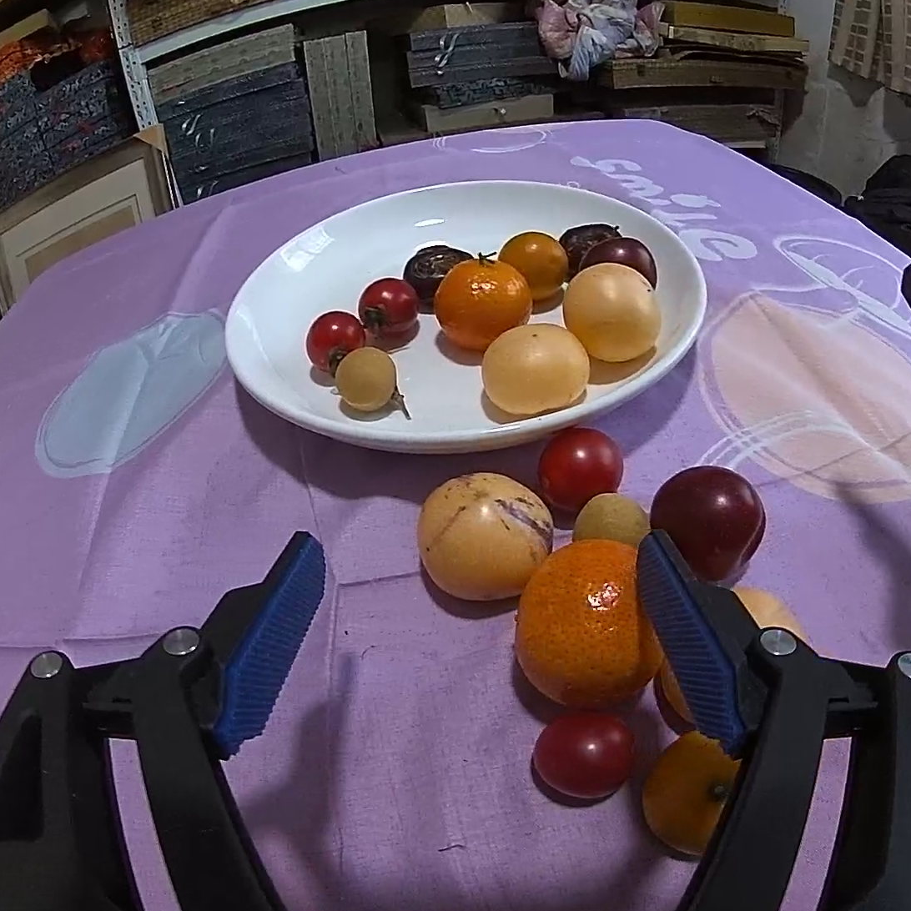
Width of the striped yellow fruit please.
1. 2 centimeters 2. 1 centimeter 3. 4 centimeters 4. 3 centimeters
3. 4 centimeters
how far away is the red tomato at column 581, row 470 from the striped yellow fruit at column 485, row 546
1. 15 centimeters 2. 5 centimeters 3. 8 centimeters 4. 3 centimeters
2. 5 centimeters
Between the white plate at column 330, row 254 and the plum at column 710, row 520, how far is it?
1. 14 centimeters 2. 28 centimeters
2. 28 centimeters
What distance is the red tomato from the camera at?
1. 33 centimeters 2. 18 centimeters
2. 18 centimeters
